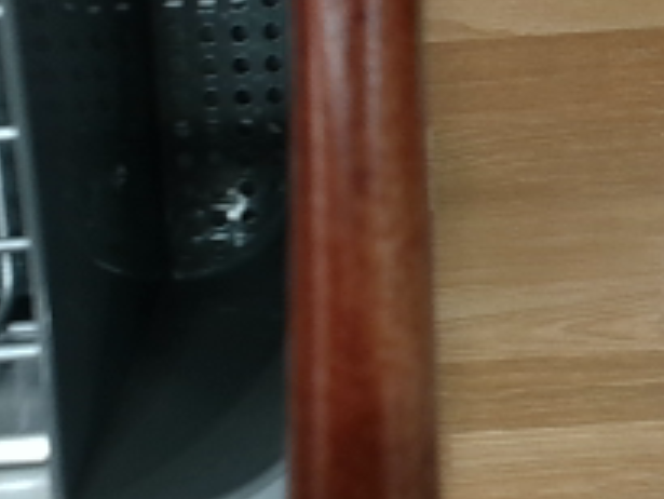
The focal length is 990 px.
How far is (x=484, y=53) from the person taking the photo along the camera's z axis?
0.30 metres

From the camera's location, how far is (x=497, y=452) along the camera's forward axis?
0.35 metres

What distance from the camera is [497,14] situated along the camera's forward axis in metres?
0.30

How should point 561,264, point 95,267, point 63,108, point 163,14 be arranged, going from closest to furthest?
point 63,108, point 95,267, point 163,14, point 561,264

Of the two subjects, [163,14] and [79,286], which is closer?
[79,286]

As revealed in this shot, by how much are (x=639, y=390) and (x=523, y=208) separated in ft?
0.26

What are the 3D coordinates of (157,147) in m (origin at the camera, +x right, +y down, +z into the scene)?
(-0.045, -0.026, 0.250)

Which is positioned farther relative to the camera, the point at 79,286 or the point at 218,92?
the point at 218,92

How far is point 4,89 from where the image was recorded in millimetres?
257

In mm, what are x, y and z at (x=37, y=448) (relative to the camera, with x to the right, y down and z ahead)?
(-60, 41, 202)

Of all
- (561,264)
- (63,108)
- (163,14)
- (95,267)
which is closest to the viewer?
(63,108)

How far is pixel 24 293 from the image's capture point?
269 millimetres

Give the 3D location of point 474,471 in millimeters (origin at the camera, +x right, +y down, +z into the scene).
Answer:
(49, 77, 353)

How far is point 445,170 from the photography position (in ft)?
1.04

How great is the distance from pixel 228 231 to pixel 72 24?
96 millimetres

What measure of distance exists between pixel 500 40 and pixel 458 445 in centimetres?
13.9

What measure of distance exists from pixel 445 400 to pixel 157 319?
0.14 meters

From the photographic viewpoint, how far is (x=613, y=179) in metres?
0.32

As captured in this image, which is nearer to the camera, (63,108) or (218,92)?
(63,108)

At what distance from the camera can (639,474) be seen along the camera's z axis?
1.180 ft

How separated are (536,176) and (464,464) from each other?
0.10 m

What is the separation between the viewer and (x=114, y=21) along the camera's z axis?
0.675 feet

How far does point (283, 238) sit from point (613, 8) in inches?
5.06
